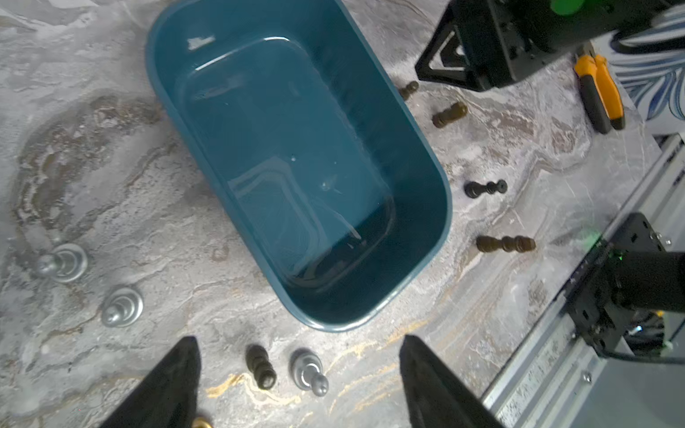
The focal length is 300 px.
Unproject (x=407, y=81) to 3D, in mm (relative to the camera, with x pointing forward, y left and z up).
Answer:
(334, -70, 140)

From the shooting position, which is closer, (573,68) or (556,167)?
(556,167)

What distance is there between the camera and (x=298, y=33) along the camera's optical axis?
265 millimetres

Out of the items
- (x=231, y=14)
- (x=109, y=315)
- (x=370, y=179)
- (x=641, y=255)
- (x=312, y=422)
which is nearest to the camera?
(x=109, y=315)

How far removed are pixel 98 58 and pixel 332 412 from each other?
32.9 cm

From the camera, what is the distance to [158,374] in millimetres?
74

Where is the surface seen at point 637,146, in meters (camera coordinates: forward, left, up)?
(0.503, -0.433, 0.098)

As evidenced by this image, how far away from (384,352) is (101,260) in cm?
24.2

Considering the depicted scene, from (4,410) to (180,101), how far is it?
222 mm

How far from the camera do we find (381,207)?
29.8 cm

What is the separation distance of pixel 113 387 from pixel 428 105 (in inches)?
14.54

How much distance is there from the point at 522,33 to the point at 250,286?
0.259m

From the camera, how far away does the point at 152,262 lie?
0.212 meters

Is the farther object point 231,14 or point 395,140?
point 395,140

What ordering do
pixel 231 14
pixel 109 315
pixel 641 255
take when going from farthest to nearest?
pixel 641 255 → pixel 231 14 → pixel 109 315

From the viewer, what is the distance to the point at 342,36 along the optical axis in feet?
0.800

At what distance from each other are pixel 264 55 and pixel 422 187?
182mm

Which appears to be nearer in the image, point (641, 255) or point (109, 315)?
point (109, 315)

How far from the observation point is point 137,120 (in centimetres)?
21.4

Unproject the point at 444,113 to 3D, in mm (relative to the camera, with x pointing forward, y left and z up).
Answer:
(329, -106, 103)

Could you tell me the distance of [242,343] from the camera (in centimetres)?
23.5

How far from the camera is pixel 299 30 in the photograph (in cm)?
26.3

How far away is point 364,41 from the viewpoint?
236 millimetres
